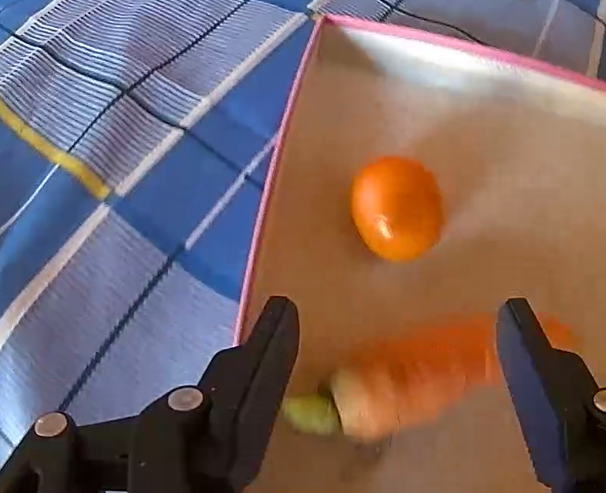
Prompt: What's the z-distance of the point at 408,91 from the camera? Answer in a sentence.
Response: The image puts the point at 408,91 at a depth of 227 mm.

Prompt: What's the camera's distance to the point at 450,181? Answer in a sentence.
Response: The estimated depth of the point at 450,181 from the camera is 205 mm.

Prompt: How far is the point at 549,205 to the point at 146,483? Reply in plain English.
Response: Straight-line distance, the point at 549,205 to the point at 146,483: 205 mm.

